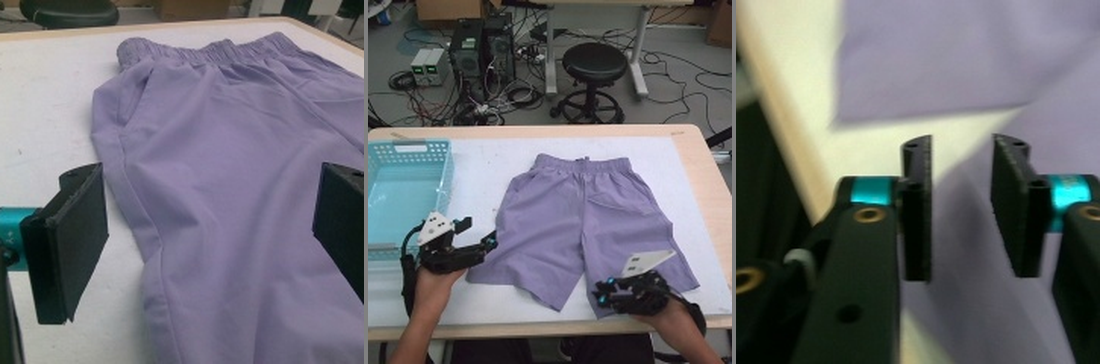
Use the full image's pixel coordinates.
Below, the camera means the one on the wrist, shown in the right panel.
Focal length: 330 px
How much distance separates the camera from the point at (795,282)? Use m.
0.068 meters.
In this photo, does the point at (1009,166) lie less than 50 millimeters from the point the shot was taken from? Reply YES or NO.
NO.
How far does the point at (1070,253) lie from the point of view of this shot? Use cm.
7.3 centimeters.
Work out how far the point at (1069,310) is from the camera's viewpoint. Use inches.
2.9 inches.
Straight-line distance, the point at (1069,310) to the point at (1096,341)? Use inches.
0.5 inches.
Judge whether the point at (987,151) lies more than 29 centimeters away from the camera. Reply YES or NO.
NO.
